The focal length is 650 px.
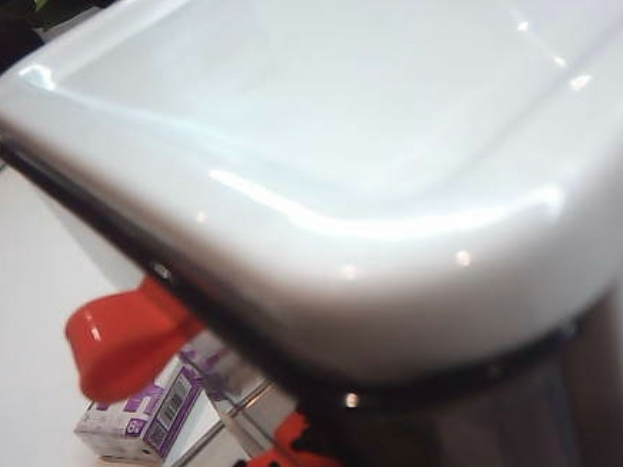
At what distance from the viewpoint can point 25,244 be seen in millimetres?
685

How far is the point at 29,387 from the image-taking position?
1.592 ft

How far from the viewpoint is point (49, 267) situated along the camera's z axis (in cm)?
62.6

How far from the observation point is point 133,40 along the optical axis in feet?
0.391

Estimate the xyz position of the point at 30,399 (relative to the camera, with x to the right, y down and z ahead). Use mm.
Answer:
(-203, 120, 475)

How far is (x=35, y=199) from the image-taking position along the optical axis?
30.61 inches

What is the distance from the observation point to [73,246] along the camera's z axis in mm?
640

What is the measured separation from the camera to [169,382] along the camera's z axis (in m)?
0.386

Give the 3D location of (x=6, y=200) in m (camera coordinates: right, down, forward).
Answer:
(-0.375, -0.040, 0.808)

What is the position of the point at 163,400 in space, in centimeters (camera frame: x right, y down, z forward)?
(-8.6, 9.7, 37.8)

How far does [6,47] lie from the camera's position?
3.308ft

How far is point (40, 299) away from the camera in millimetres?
584
